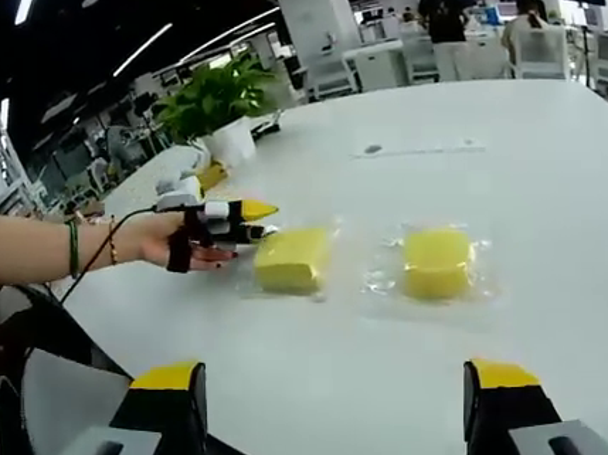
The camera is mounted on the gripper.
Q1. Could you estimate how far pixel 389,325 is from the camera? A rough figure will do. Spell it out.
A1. twenty-nine centimetres

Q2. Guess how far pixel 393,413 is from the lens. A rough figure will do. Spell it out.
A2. twenty-one centimetres

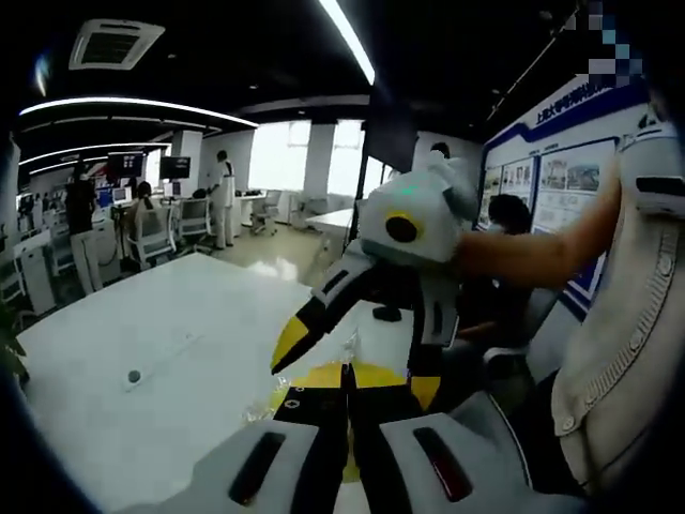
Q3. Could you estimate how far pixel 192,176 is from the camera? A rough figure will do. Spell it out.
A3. five hundred eight centimetres

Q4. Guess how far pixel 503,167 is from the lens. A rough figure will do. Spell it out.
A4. two hundred sixty-one centimetres

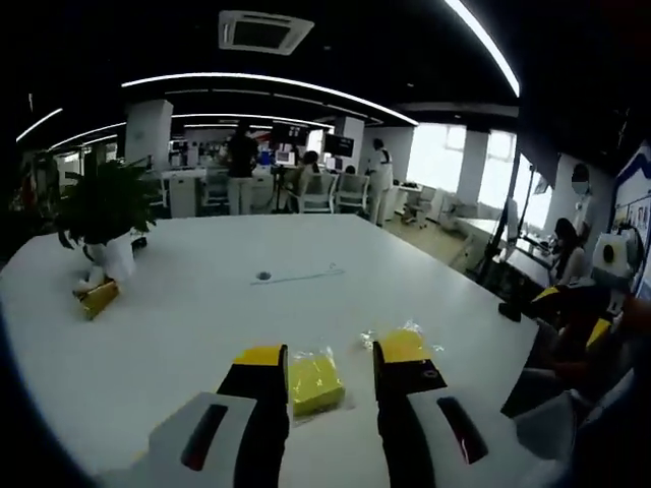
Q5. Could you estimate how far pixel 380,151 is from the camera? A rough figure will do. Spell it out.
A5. three hundred forty-eight centimetres

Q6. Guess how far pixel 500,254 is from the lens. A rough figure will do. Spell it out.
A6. seventy-four centimetres

